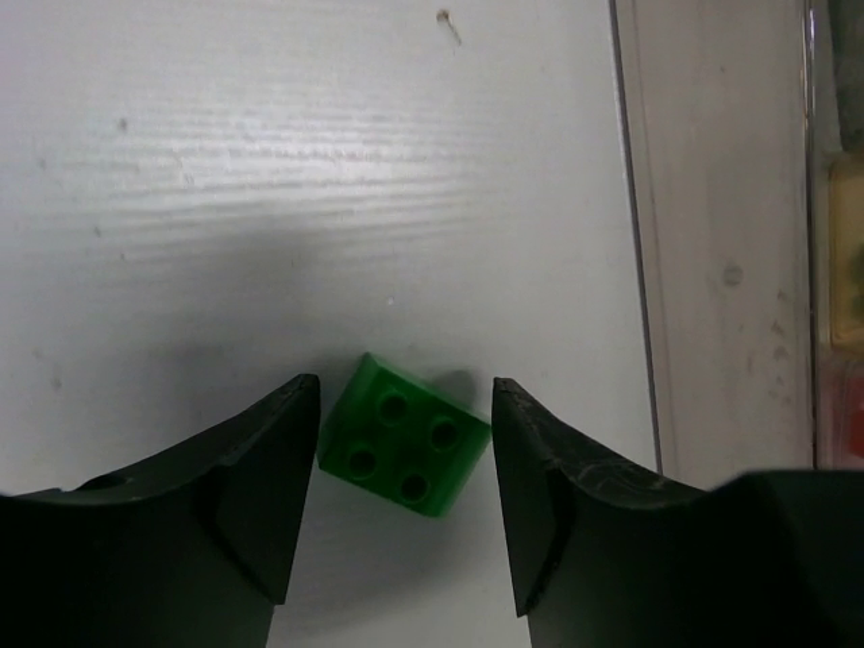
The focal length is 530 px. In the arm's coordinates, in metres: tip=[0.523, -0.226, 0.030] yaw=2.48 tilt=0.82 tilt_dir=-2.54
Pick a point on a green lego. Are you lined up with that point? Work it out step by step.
Green lego: pixel (397, 439)
Spot straight below the gripper: (402, 388)
Gap right in the image ≈ -0.004 m
Gap up in the image ≈ -0.011 m
Image right, in the arm's axes = (cos(yaw), sin(yaw)) = (cos(2.48), sin(2.48)) = (-0.789, 0.614)
Image up, in the arm's axes = (-sin(yaw), cos(yaw)) = (-0.614, -0.789)
Move = gap right · image right + gap up · image up = -0.004 · (-0.789, 0.614) + (-0.011) · (-0.614, -0.789) = (0.010, 0.006) m
Goal = tip + move = (0.523, -0.226) + (0.010, 0.006) = (0.533, -0.220) m
Length of the move = √(0.010² + 0.006²) = 0.012 m
Lined up (within 0.02 m)? 0.012 < 0.02, so yes
